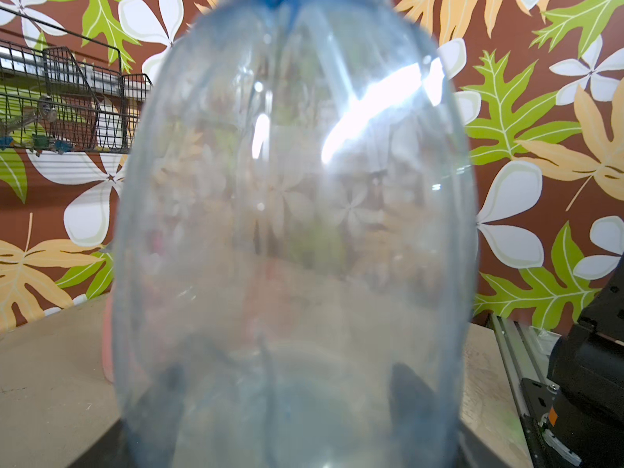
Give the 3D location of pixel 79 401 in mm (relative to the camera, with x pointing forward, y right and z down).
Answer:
(295, -283, 191)

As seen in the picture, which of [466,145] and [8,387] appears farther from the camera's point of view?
[466,145]

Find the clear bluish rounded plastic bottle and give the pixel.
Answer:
(297, 243)

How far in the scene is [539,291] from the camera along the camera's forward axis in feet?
1.908

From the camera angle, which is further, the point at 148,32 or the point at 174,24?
the point at 174,24

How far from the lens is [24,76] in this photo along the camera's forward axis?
1.149 ft

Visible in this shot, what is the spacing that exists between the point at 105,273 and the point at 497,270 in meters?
0.852

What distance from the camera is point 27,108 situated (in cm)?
37.3

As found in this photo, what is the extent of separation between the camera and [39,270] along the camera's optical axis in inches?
16.87

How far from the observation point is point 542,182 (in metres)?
0.538

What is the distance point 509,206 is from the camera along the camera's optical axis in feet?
1.869

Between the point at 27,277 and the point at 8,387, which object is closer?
the point at 8,387

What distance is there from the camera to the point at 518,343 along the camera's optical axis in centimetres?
53.8

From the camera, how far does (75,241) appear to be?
47.1cm

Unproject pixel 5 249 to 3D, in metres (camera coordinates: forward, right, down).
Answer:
(0.383, -0.502, 0.023)

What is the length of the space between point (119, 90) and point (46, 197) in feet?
0.741

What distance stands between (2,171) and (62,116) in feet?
0.406

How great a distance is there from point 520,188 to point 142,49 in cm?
81.1
